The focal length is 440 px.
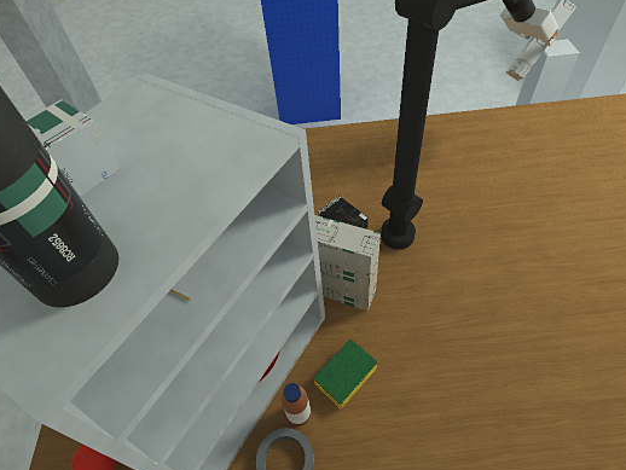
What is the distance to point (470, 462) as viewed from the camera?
823 millimetres

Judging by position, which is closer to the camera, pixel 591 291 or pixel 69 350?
pixel 69 350

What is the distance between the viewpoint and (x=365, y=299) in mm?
973

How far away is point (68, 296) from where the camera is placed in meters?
0.430

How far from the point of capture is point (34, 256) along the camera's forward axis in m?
0.378

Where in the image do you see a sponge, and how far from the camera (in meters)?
(345, 373), 0.898 meters

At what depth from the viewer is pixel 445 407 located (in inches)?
34.68

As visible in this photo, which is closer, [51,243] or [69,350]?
[51,243]

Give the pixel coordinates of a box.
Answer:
(347,262)

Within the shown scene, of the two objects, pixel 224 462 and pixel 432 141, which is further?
pixel 432 141

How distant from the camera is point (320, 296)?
0.922 metres

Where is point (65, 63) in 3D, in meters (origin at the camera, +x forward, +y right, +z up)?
(1.849, -1.046, 0.727)

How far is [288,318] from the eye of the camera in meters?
0.855

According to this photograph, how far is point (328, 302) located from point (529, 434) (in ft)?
1.540

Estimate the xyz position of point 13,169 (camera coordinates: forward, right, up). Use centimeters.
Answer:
(32.5, -22.0, 4.8)

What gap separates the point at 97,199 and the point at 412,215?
0.695 metres

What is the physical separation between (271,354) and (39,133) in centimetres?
51.7

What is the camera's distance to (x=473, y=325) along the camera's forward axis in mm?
977

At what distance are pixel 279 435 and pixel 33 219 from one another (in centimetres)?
65.0
